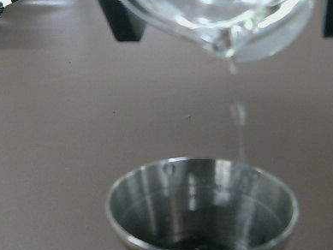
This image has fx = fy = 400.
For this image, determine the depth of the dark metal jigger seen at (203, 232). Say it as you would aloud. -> twelve centimetres
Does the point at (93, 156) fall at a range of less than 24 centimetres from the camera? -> no
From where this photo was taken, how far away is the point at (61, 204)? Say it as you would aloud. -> thirty-eight centimetres
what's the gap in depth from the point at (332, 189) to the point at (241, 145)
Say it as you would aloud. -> six centimetres
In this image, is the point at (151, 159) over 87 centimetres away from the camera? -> no
